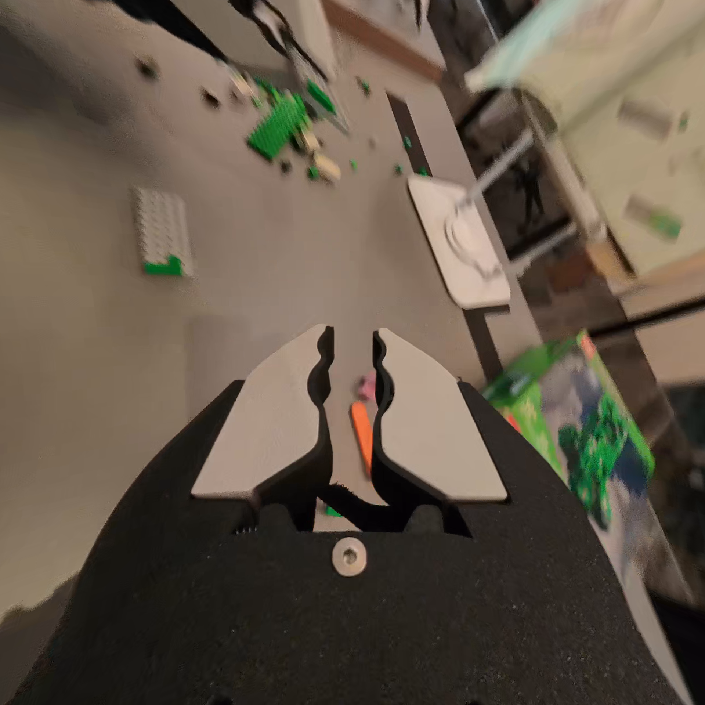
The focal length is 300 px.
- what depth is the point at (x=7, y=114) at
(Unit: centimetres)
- 21.6 centimetres.
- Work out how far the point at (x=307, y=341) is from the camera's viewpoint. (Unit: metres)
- 0.113 metres.
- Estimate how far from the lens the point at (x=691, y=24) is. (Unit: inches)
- 10.4 inches.
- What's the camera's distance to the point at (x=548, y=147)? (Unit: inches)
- 13.4 inches.
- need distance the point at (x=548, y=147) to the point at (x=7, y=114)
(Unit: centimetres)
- 49.7 centimetres.
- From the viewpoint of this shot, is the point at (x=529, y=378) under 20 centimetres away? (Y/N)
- N.
